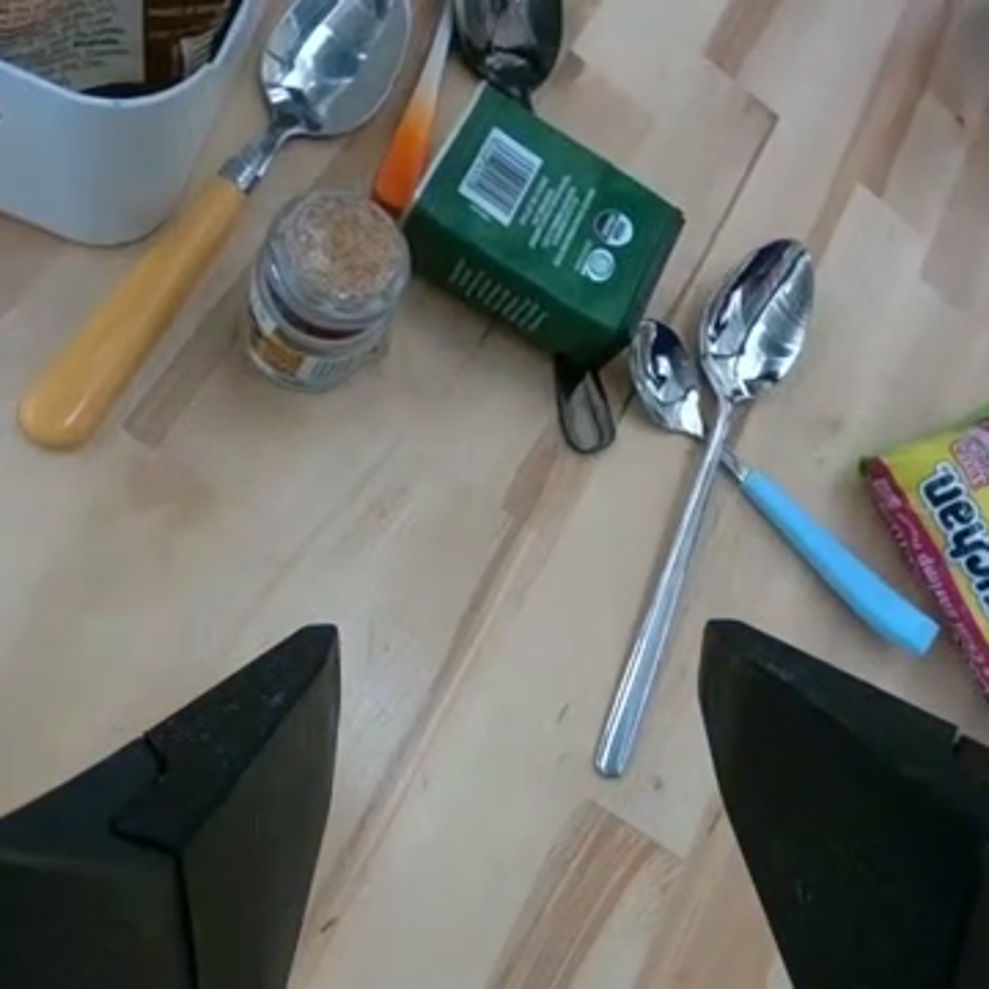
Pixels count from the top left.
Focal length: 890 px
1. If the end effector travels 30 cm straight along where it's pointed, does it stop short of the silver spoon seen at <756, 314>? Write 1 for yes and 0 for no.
0
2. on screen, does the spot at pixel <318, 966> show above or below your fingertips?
Below
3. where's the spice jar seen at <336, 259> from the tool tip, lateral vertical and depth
Left by 3.8 cm / up by 3.6 cm / forward by 14.0 cm
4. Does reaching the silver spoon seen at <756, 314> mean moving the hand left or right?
Right
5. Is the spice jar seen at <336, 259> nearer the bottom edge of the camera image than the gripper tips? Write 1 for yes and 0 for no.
0
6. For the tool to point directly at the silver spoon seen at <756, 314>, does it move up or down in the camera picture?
Up
